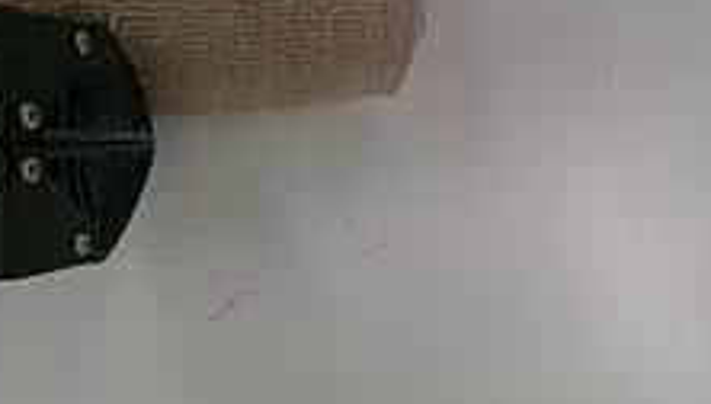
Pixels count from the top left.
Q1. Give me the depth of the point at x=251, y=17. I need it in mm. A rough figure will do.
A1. 203 millimeters

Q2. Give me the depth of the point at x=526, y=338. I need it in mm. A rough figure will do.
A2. 241 millimeters

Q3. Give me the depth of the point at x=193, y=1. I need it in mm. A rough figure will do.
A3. 197 millimeters

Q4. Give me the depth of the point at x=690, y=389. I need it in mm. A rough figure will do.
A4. 254 millimeters

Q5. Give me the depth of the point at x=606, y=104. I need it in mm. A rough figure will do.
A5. 258 millimeters

